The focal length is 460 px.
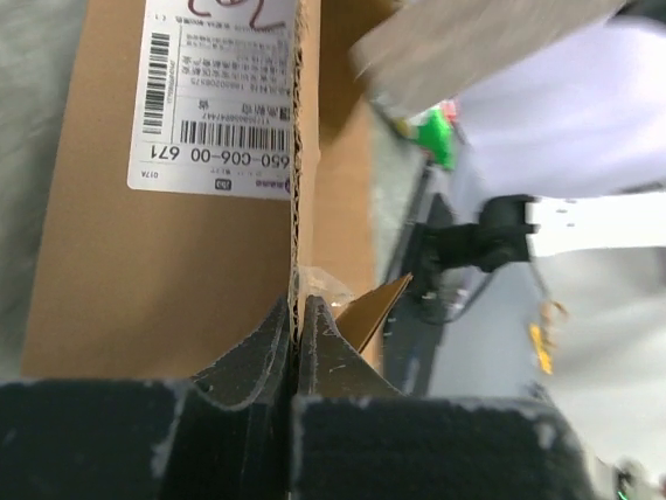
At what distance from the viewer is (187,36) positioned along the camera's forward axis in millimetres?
159

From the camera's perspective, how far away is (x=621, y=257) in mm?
1047

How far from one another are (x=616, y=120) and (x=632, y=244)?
33.1cm

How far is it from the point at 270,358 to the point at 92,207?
0.089 meters

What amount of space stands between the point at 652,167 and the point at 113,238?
35.94 inches

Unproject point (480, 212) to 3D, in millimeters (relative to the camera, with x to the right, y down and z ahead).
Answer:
(197, -51, 615)

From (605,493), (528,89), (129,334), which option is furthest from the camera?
(605,493)

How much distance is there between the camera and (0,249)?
26.1cm

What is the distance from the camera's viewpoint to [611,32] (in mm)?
656

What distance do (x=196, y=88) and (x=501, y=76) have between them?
2.355ft

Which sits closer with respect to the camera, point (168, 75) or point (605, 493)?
point (168, 75)

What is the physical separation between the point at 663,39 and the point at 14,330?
32.54 inches

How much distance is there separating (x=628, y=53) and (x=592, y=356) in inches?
36.55

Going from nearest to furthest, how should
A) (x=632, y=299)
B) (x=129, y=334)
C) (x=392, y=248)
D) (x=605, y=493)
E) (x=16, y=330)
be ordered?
(x=129, y=334) < (x=16, y=330) < (x=392, y=248) < (x=605, y=493) < (x=632, y=299)

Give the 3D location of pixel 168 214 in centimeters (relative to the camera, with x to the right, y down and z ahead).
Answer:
(-5.4, -1.2, 14.8)

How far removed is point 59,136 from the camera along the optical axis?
29.6cm

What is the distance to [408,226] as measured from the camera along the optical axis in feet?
2.130

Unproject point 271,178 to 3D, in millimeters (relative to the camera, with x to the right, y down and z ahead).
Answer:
(-21, -25, 156)

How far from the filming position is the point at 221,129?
0.157 m

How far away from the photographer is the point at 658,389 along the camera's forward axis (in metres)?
1.281

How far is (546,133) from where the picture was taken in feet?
2.650

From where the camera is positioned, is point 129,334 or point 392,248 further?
point 392,248

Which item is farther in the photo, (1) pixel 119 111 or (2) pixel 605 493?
(2) pixel 605 493
